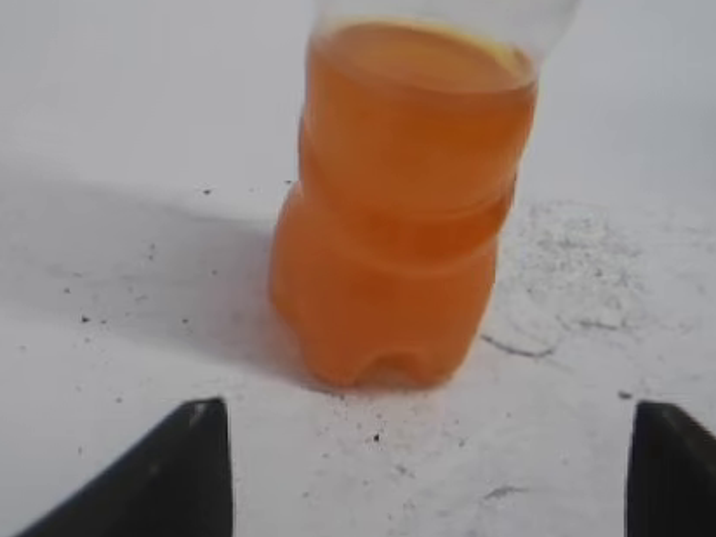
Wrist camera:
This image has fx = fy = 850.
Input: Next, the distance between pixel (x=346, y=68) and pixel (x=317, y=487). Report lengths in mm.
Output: 97 mm.
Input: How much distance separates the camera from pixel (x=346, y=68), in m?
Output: 0.179 m.
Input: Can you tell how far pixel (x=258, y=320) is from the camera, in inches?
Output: 9.7 in.
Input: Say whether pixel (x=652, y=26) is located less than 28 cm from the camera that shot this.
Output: No.
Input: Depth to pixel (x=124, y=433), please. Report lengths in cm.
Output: 20.9 cm.
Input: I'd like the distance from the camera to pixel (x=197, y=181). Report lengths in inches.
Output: 11.6 in.
